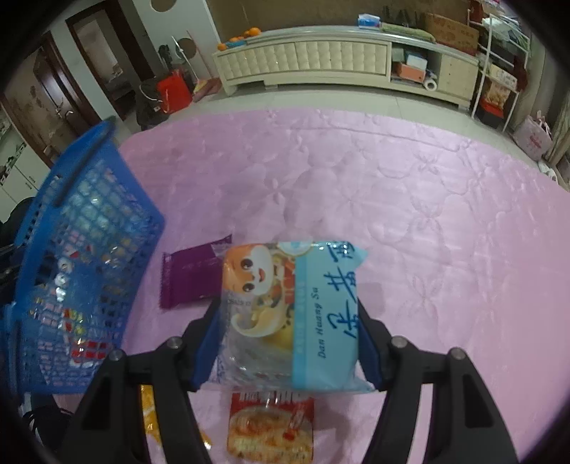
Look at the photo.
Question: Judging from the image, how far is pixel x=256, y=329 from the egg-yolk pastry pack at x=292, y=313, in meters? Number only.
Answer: 0.018

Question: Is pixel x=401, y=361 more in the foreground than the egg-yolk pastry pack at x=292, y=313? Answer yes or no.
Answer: Yes

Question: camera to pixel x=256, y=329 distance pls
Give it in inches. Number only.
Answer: 3.7

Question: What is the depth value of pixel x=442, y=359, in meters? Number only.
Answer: 0.062

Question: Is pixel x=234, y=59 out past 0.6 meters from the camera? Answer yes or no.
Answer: Yes

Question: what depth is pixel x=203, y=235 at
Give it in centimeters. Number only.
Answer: 19.6

